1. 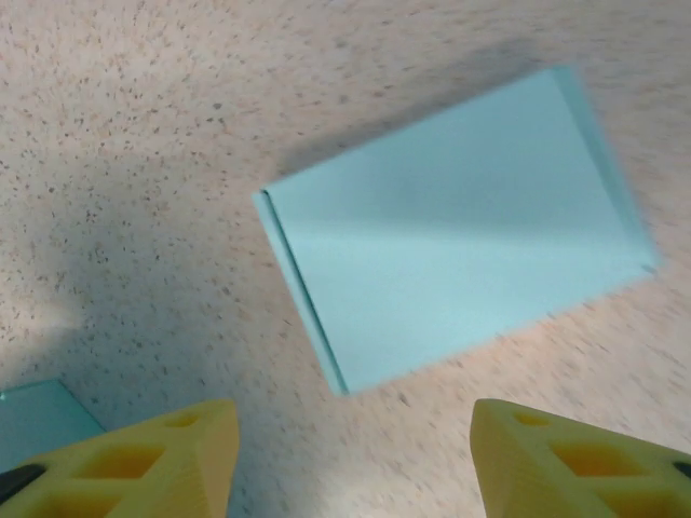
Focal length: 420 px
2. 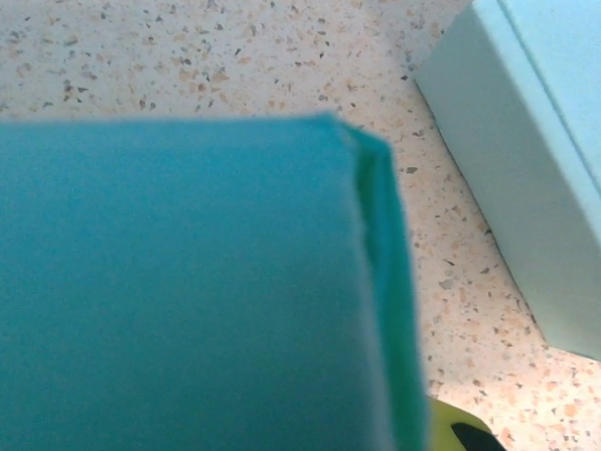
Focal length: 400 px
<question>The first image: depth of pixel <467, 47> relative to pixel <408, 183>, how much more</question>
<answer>43 mm</answer>
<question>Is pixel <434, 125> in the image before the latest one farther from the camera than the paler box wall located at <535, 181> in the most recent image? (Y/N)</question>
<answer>Y</answer>
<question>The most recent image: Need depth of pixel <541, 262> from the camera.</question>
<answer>113 mm</answer>
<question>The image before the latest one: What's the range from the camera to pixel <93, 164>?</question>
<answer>244 mm</answer>
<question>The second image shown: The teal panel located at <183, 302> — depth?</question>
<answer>106 mm</answer>
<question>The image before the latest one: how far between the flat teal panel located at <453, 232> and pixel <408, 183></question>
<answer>30 mm</answer>
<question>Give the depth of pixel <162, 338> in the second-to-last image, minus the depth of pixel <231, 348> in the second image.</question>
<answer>133 mm</answer>
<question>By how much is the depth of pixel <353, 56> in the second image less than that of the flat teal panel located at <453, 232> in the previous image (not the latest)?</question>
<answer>52 mm</answer>
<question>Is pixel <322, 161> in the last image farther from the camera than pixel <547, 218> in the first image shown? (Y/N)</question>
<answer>N</answer>
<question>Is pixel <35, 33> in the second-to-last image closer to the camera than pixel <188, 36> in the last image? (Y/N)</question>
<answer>N</answer>
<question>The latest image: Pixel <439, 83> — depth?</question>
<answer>122 mm</answer>
